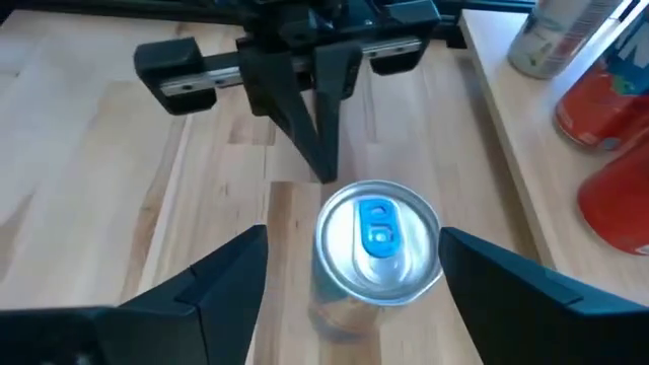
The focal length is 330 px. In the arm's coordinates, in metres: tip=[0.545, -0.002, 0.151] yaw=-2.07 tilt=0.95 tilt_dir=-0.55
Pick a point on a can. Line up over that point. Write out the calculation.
Can: at (375, 263)
Spot straight below the gripper: (348, 274)
Error right in the picture ~ 0.012 m
Error up in the picture ~ 0.005 m
Picture right, in the arm's axes = (cos(yaw), sin(yaw)) = (cos(-2.07), sin(-2.07)) = (-0.479, -0.878)
Picture up, in the arm's axes = (-sin(yaw), cos(yaw)) = (0.878, -0.479)
Move = error right * picture right + error up * picture up = 0.012 * (-0.479, -0.878) + 0.005 * (0.878, -0.479) = (-0.001, -0.013) m
Goal = tip + move = (0.545, -0.002) + (-0.001, -0.013) = (0.544, -0.015) m
Length of the move = sqrt((-0.001)**2 + (-0.013)**2) = 0.013 m
Already lined up (within 0.02 m)? 0.013 < 0.02, so yes
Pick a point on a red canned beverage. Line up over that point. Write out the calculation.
Red canned beverage: at (602, 107)
Spot straight below the gripper: (348, 274)
Error right in the picture ~ 0.203 m
Error up in the picture ~ 0.142 m
Picture right, in the arm's axes = (cos(yaw), sin(yaw)) = (cos(-2.07), sin(-2.07)) = (-0.479, -0.878)
Picture up, in the arm's axes = (-sin(yaw), cos(yaw)) = (0.878, -0.479)
Move = error right * picture right + error up * picture up = 0.203 * (-0.479, -0.878) + 0.142 * (0.878, -0.479) = (0.027, -0.246) m
Goal = tip + move = (0.545, -0.002) + (0.027, -0.246) = (0.572, -0.248) m
Length of the move = sqrt(0.027**2 + (-0.246)**2) = 0.247 m
Already lined up (within 0.02 m)? 0.247 >= 0.02, so no
